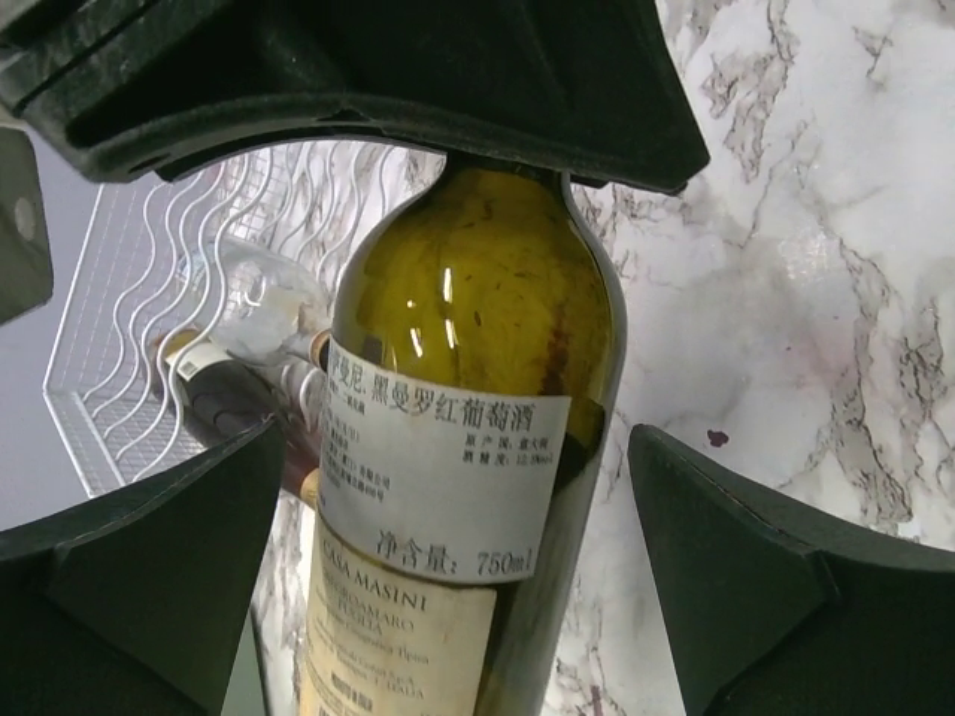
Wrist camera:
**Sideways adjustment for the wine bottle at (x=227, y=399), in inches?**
I'd say 7.6 inches to the left.

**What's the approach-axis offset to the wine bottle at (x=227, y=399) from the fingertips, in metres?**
The wine bottle at (x=227, y=399): 0.190 metres.

